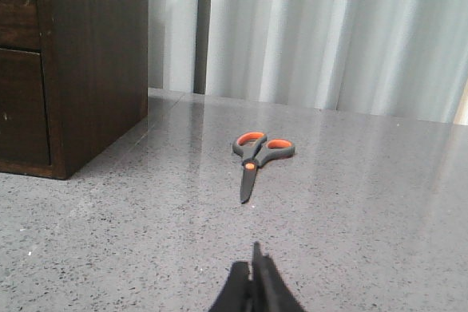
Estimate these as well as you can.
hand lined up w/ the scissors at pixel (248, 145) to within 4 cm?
nope
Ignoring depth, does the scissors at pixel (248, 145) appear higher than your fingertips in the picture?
yep
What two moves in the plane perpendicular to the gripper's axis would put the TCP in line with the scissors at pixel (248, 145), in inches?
left 0.2 in; down 2.7 in
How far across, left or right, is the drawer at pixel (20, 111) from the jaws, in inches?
left 7.9 in
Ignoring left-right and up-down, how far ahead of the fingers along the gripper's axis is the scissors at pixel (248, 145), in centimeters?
41.2 cm
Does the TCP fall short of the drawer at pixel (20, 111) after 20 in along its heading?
nope
